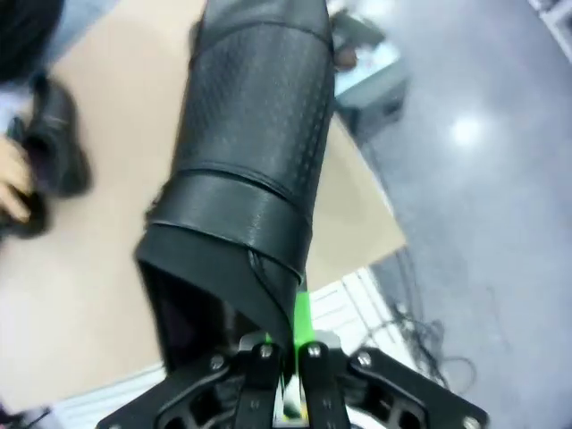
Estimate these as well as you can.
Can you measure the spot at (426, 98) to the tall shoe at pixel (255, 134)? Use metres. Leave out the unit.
1.364
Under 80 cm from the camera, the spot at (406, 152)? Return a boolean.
False
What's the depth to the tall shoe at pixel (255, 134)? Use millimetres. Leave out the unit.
123
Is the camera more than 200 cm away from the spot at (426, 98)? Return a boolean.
False
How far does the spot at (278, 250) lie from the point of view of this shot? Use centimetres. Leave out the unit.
11.4
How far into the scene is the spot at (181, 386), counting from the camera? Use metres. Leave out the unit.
0.087
